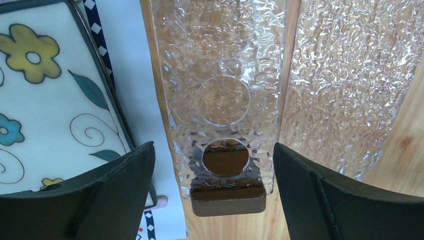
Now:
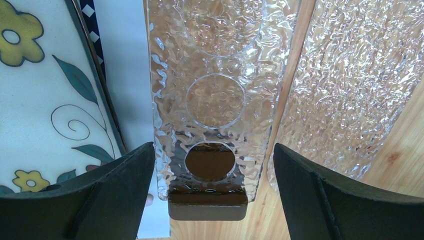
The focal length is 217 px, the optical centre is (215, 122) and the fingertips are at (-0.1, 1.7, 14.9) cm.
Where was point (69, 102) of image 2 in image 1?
[84, 112]
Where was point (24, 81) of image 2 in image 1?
[45, 96]
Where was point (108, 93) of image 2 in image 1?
[117, 100]
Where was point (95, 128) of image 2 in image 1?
[108, 134]
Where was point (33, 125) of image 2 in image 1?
[55, 135]
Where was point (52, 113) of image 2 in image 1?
[70, 123]
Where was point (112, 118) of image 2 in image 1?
[123, 123]
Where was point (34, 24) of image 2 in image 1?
[51, 45]
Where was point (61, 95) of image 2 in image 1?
[77, 106]
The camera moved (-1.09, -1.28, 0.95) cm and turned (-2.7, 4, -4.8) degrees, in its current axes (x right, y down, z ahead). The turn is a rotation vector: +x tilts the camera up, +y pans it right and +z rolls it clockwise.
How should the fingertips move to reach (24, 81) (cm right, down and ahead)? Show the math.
Same point in image 1: (45, 96)
Lens distortion: small
Without the rotation = (45, 96) rotated by (2.7, -4, 4.8) degrees = (21, 68)
Disparity in y = 68 − 81 = -13 px
Pixels from centre = 68 − 122 = -54 px
Depth = (focal length × move down − pixels from centre × move ahead) ÷ disparity = (217 × (-1.28) − (-54) × 0.95) ÷ (-13) = (-277.76 − (-51.3)) ÷ (-13) = -226.46 ÷ (-13) = 17.4 cm
Right of the camera ≈ -15.6 cm
Down from the camera ≈ -3.3 cm
From the fingertips = (right, down, depth) − fingertips = (-15.6, -3.3, 17.4) − (-0.1, 1.7, 14.9) = (-15.5, -5.0, 2.5) cm
Is that point where the fingertips would close? no
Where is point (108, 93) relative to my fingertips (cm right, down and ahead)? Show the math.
Same point in image 1: (117, 100)
Lens distortion: small
Without the rotation = (117, 100) rotated by (2.7, -4, 4.8) degrees = (100, 80)
Disparity in y = 80 − 93 = -13 px
Pixels from centre = 80 − 122 = -42 px
Depth = (focal length × move down − pixels from centre × move ahead) ÷ disparity = (217 × (-1.28) − (-42) × 0.95) ÷ (-13) = (-277.76 − (-39.9)) ÷ (-13) = -237.86 ÷ (-13) = 18.3 cm
Right of the camera ≈ -9.2 cm
Down from the camera ≈ -2.4 cm
From the fingertips = (right, down, depth) − fingertips = (-9.2, -2.4, 18.3) − (-0.1, 1.7, 14.9) = (-9.1, -4.1, 3.4) cm
Is that point where the fingertips would close? no
